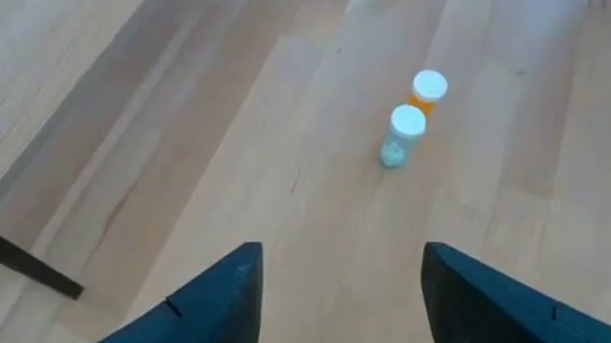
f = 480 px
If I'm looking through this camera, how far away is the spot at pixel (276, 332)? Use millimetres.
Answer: 350 millimetres.
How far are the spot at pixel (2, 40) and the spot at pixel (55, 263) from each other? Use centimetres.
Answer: 17.4 centimetres.
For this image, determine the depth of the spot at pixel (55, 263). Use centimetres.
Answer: 36.1 centimetres.
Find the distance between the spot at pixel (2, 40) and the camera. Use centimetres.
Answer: 26.9 centimetres.
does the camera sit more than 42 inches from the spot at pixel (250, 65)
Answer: No.
